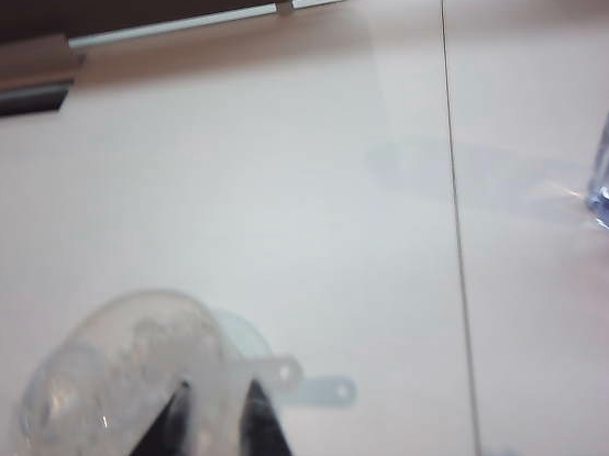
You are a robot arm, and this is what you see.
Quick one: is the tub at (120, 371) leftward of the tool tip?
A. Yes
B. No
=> A. Yes
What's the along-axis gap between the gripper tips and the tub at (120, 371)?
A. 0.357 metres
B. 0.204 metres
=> B. 0.204 metres
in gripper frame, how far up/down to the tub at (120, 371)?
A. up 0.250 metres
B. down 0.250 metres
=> B. down 0.250 metres
